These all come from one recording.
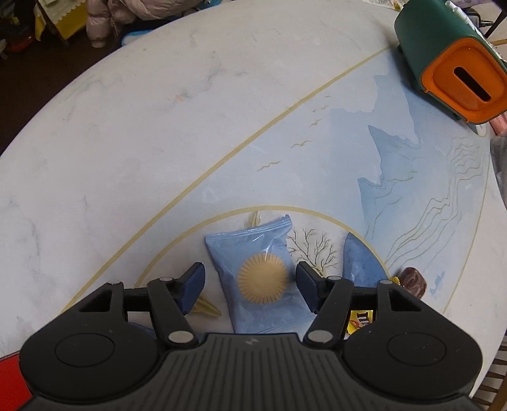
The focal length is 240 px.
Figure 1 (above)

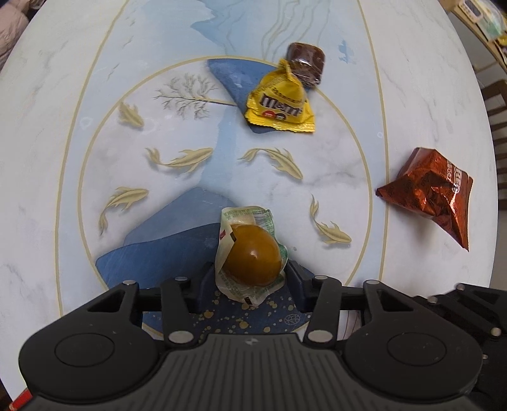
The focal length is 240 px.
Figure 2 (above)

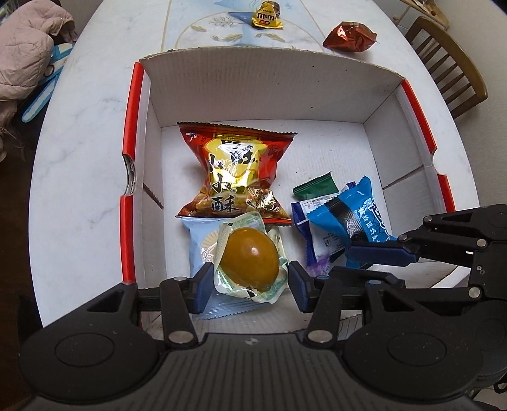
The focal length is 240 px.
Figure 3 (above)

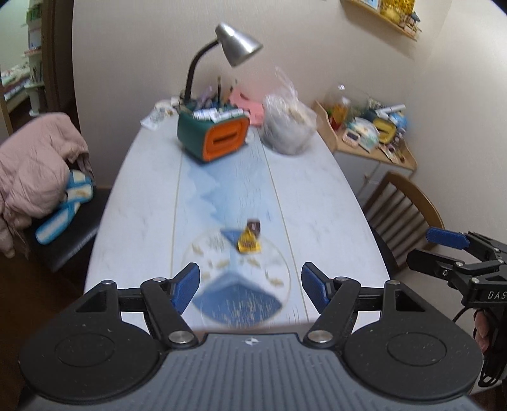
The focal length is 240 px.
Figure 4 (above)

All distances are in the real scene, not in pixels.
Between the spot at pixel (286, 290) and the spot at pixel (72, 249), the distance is 31.3 inches.
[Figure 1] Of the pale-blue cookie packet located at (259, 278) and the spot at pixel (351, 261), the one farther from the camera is the spot at pixel (351, 261).
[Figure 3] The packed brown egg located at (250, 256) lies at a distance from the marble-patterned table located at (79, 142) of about 10.5 inches.
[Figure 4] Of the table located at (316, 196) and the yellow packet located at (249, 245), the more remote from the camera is the table.
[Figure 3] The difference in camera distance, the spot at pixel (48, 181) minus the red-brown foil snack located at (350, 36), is -3.1 inches.
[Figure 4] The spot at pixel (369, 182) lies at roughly 44.6 inches from the camera.
